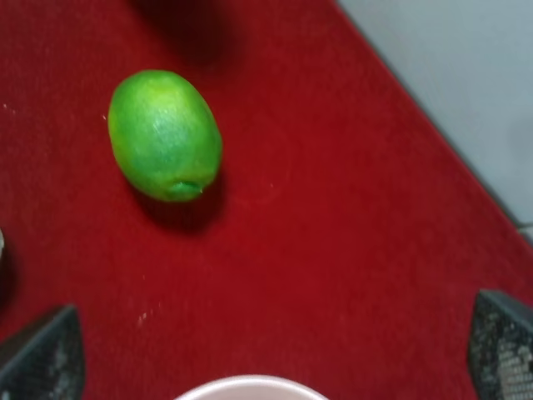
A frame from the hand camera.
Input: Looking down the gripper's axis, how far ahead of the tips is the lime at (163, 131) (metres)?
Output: About 0.174 metres, forward only.
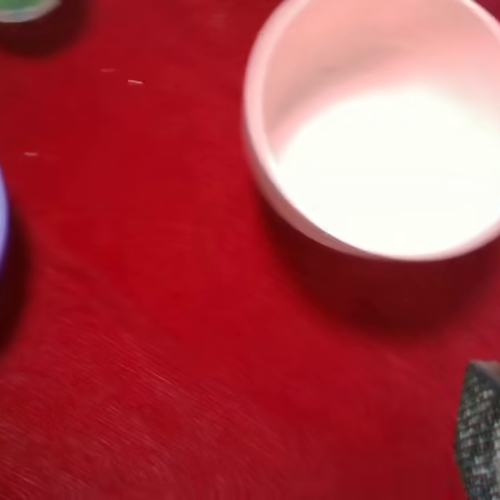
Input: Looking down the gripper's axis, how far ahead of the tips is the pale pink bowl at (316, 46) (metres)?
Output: About 0.256 metres, forward only.
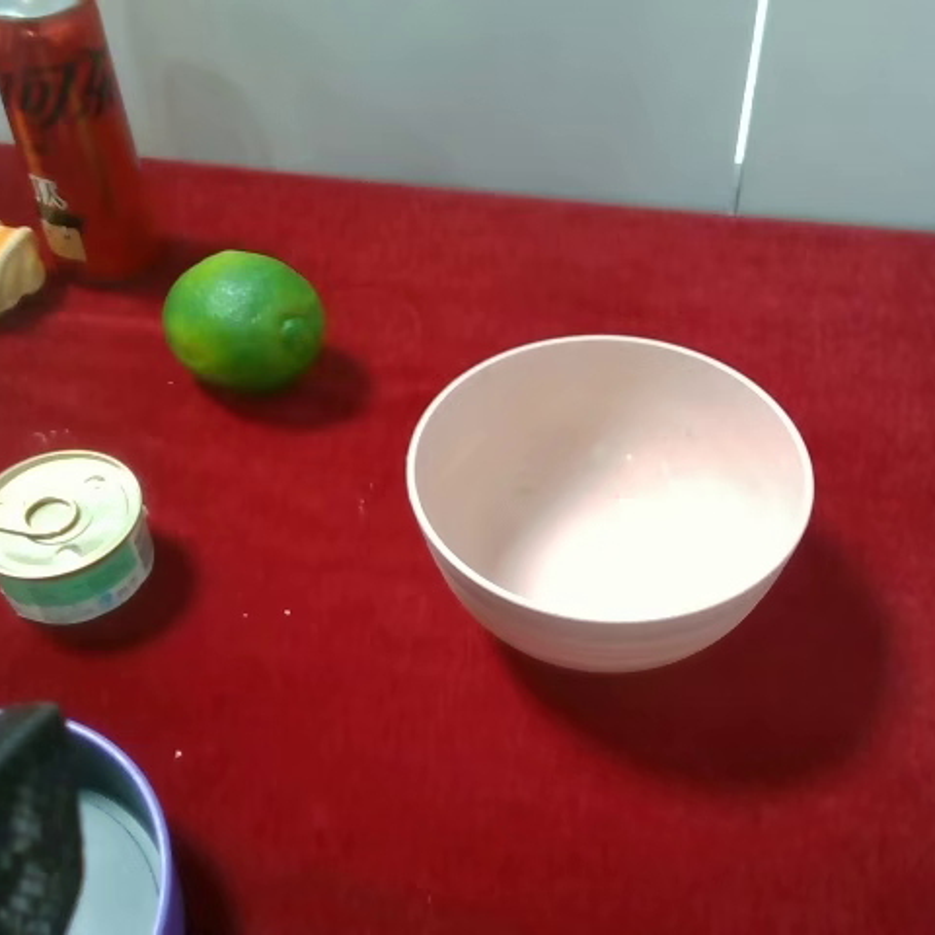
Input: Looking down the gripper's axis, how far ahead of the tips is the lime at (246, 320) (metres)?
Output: About 0.416 metres, forward only.
